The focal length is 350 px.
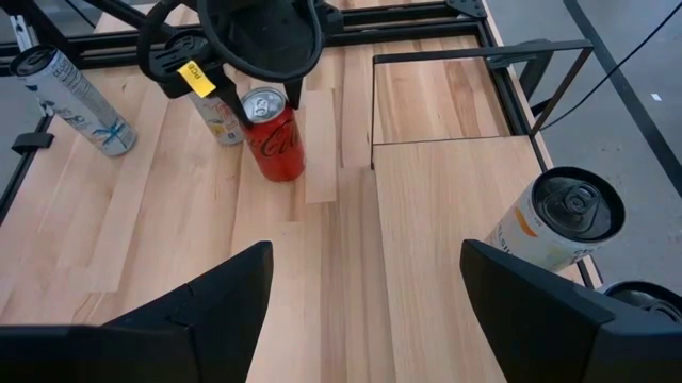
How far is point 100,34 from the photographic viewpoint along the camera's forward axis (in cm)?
63.9

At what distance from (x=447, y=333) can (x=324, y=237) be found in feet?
0.588

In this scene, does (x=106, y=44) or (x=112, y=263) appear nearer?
(x=112, y=263)

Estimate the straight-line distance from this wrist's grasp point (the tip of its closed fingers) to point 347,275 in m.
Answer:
0.314

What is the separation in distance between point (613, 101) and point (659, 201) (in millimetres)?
520

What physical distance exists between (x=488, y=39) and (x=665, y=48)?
1847 mm

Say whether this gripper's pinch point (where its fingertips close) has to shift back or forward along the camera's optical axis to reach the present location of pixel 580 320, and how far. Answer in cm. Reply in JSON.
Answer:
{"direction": "back", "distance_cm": 4.9}

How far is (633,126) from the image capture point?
149.9 centimetres

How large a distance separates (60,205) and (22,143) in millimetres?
147

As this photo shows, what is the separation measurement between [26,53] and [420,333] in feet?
1.811

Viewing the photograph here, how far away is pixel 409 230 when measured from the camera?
0.388m

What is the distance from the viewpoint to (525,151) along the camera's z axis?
42.8 cm

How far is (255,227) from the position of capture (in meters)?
0.450

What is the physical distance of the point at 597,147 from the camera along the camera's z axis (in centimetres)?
145.6

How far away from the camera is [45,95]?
16.26 inches

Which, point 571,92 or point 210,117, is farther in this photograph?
point 571,92

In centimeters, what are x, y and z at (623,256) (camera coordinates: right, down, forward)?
(101.1, 22.9, 121.6)

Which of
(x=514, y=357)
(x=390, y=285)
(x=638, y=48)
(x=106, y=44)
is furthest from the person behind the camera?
(x=638, y=48)

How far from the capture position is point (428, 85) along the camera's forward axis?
55.2cm

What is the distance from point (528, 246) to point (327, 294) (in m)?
0.231

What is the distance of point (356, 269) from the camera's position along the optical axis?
16.36 inches

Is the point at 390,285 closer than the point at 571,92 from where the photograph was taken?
Yes

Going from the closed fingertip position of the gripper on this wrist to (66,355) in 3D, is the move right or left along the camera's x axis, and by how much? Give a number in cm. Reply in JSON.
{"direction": "left", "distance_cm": 4.0}

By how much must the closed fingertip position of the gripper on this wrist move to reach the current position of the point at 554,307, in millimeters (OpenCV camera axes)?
(31, 4, -43)

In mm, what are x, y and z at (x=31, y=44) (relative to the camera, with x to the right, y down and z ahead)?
(-491, -237, 549)

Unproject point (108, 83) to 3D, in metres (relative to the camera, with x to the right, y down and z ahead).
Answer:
(-0.404, -0.192, 0.603)

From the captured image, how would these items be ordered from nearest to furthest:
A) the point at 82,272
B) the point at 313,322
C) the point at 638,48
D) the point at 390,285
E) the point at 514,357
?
the point at 514,357 < the point at 390,285 < the point at 313,322 < the point at 82,272 < the point at 638,48
